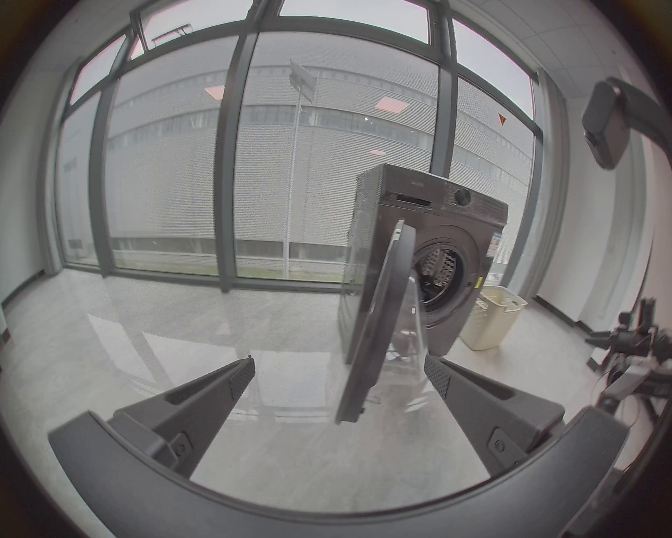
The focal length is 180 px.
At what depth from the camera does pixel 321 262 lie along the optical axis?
4.523 ft

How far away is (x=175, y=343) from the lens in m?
0.698

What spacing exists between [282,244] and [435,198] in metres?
1.051

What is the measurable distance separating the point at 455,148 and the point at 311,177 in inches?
43.32

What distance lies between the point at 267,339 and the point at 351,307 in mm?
484

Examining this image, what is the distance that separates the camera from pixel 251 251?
1279 mm

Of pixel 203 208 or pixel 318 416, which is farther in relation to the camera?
pixel 203 208

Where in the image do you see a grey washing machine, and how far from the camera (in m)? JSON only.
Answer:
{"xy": [449, 209], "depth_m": 0.524}

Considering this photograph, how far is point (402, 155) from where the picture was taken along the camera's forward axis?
1.126 metres

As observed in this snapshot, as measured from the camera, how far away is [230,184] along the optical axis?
3.415 feet

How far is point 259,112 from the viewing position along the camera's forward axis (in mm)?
907

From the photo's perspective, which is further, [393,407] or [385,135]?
[385,135]

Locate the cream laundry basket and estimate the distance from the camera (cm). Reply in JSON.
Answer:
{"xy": [494, 317], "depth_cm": 79.1}

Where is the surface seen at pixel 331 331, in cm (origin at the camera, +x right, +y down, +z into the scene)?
(-2.4, 35.5, 100.4)

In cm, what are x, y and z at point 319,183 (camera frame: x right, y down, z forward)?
(-11.0, -57.4, 114.8)

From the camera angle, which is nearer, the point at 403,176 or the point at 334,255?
the point at 403,176

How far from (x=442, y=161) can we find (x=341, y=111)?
0.772 meters

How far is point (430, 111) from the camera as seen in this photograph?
99.8 cm

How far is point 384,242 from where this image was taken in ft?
1.831
